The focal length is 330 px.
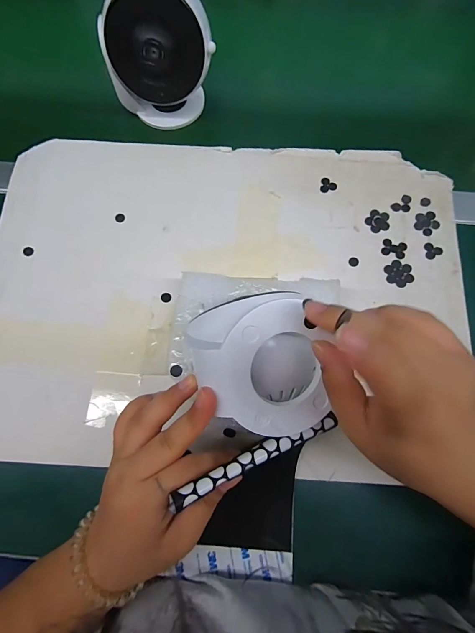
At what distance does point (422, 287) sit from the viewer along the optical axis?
13.46 inches

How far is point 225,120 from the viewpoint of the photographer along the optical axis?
1178mm

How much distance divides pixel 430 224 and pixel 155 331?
1.031ft

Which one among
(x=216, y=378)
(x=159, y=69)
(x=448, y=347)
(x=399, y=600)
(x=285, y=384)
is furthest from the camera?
(x=159, y=69)

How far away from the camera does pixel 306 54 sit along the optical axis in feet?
3.415

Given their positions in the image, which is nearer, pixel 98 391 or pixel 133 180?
pixel 98 391

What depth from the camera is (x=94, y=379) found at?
1.055 feet

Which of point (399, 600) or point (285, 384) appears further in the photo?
point (399, 600)

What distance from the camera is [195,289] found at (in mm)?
304

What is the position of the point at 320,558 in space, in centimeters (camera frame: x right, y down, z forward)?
(6.9, 20.3, 27.9)

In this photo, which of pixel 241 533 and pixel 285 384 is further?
pixel 241 533

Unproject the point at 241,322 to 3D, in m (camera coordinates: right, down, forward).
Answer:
(0.003, 0.004, 0.194)

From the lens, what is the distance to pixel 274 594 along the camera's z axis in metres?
0.250

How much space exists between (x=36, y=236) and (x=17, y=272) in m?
0.043

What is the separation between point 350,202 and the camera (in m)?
0.369

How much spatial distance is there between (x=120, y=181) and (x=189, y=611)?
401mm

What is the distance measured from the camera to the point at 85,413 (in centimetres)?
31.3

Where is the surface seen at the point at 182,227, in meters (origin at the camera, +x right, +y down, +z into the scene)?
(-0.060, -0.096, 0.359)

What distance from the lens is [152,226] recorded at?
35.9 centimetres

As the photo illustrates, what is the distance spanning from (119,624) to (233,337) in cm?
23.4

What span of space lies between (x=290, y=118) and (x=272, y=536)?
1258 mm

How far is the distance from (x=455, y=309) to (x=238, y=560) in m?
0.309

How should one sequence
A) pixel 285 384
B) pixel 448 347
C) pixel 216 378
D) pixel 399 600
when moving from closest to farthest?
pixel 448 347 → pixel 216 378 → pixel 285 384 → pixel 399 600
